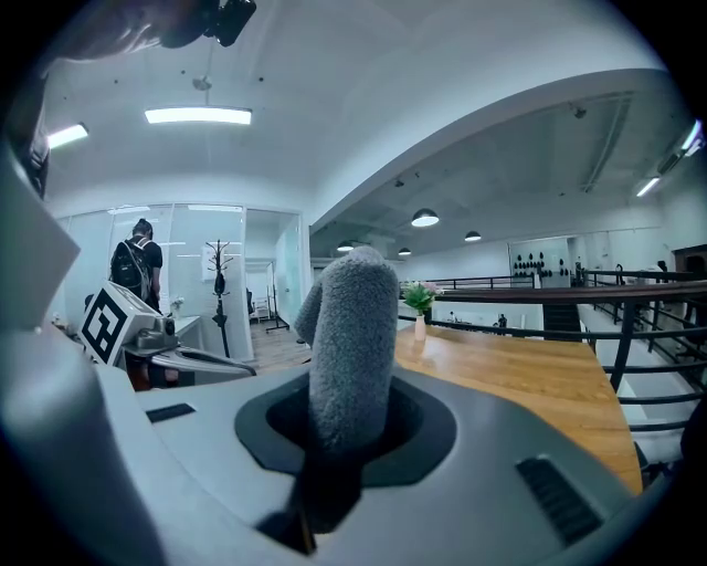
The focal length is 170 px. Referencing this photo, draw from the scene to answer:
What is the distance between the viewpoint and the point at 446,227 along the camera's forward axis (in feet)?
16.170

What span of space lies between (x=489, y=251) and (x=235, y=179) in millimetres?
6511

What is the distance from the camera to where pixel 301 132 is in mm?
2079

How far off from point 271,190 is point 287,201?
33.8cm

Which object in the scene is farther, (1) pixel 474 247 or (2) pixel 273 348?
(1) pixel 474 247

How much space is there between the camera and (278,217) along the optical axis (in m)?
2.736

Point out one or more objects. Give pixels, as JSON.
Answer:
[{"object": "cloth", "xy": [351, 344]}]

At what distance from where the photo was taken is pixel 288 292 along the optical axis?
3415mm

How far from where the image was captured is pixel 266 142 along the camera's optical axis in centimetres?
214.2

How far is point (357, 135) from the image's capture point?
1773mm

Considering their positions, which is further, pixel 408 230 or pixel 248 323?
pixel 408 230

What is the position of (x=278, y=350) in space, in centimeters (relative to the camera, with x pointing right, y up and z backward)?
(-133.0, -128.5, -269.6)

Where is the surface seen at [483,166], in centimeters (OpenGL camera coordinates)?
(254.2, 220.9, -237.9)

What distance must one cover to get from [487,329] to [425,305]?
49.6 centimetres

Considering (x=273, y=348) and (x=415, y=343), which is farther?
(x=273, y=348)

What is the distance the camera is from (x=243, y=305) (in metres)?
2.246

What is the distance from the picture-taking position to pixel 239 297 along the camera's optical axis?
7.232ft

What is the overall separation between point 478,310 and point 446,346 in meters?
5.175
